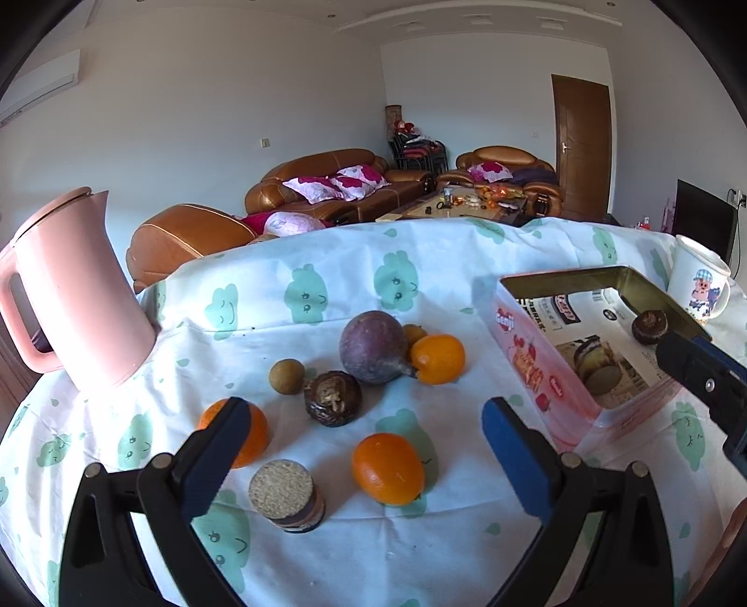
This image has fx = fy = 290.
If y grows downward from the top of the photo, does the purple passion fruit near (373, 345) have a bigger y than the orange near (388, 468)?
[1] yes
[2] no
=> 2
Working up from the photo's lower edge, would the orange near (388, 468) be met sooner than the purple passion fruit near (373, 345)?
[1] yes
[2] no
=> 1
